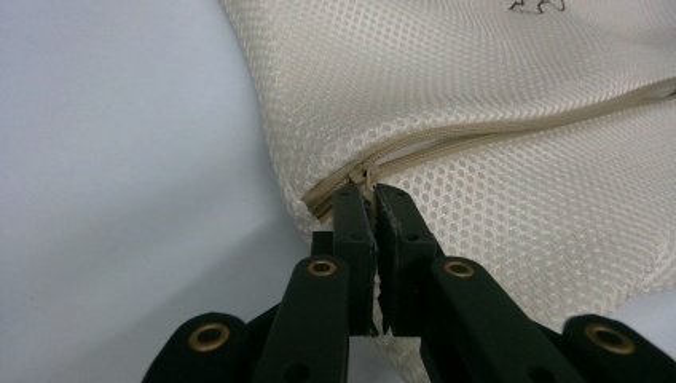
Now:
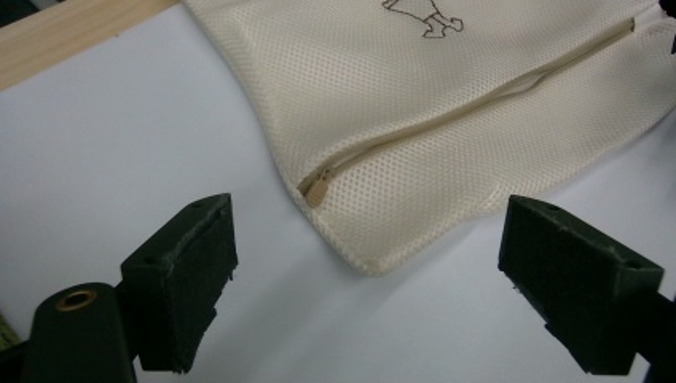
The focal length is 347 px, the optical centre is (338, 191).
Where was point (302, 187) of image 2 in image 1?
[312, 198]
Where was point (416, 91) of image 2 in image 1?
[512, 72]
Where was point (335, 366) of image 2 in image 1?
out of view
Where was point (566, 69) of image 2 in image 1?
out of view
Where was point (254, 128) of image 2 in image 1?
[244, 92]
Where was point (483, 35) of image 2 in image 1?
[593, 22]
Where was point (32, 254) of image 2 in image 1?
out of view
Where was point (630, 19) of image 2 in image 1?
out of view
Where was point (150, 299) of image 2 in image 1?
on the gripper
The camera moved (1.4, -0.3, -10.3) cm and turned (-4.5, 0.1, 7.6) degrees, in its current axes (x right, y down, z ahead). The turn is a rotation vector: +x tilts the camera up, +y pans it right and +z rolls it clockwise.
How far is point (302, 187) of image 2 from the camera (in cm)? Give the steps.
Same point in image 1: (312, 198)
Lens distortion: small
With the camera's turn undone = (312, 198) rotated by (4.5, -0.1, -7.6) degrees = (311, 174)
Disparity in y = 174 − 187 = -13 px
Pixels from centre = 174 − 191 = -17 px
Depth = (focal length × move down − pixels from centre × move ahead) / disparity = (347 × (-0.3) − (-17) × (-10.3)) / (-13) = (-104.1 − 175.1) / (-13) = -279.2 / (-13) = 21.5 cm
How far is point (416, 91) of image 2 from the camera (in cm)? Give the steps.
Same point in image 1: (512, 72)
Lens distortion: small
With the camera's turn undone = (512, 72) rotated by (4.5, -0.1, -7.6) degrees = (497, 18)
Disparity in x = 497 − 416 = 81 px
Pixels from centre = 497 − 338 = 159 px
Depth = (focal length × move right − pixels from centre × move ahead) / disparity = (347 × 1.4 − 159 × (-10.3)) / 81 = (485.8 − (-1637.7)) / 81 = 2123.5 / 81 = 26.2 cm
